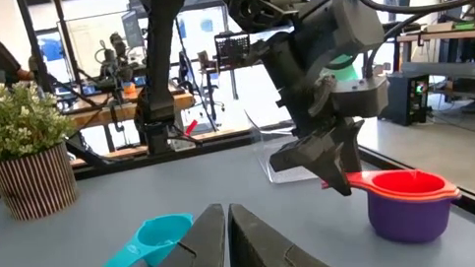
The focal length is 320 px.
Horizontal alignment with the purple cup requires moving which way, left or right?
right
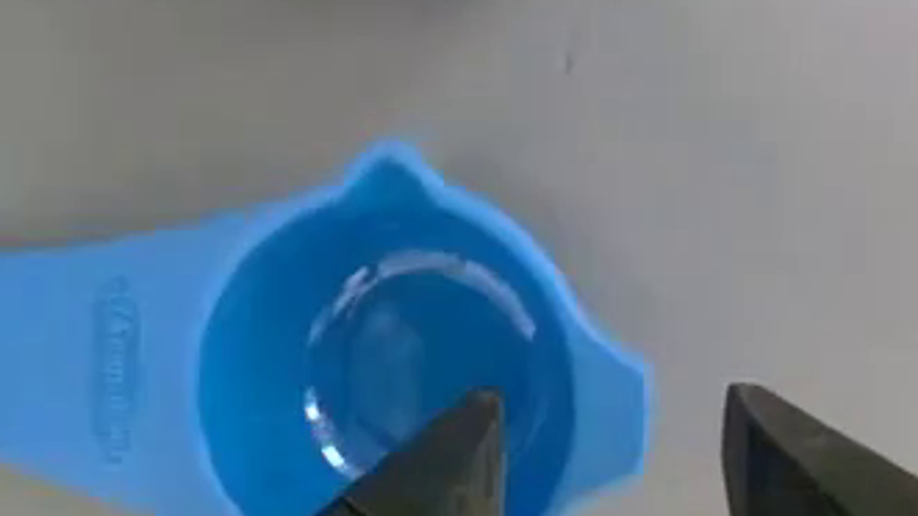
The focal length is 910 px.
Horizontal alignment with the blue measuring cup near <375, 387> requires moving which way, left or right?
left
